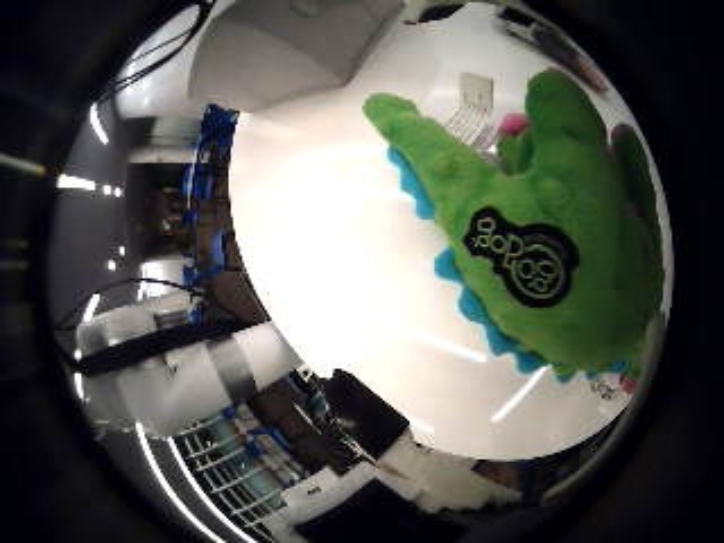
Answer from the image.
Which object, the point at column 317, row 335 or the point at column 360, row 281, has more distance to the camera? Reply in plain English. Answer: Looking at the point at column 317, row 335 and the point at column 360, row 281, the one further back is the point at column 317, row 335.
Tell me the distance between the camera and the point at column 308, row 378. In centimetres, please. Reply in plain English. Answer: From where the picture was taken, the point at column 308, row 378 is about 31.8 centimetres away.
Out of the point at column 383, row 177 and the point at column 311, row 148, which one is the farther away? Reply in plain English. Answer: Given the point at column 383, row 177 and the point at column 311, row 148, the farther one from the lens is the point at column 311, row 148.
Which has more distance from the camera: the point at column 356, row 250 or the point at column 478, row 170? Reply in plain English. Answer: Ranking the point at column 478, row 170 and the point at column 356, row 250 by depth, the farther comes out as the point at column 356, row 250.
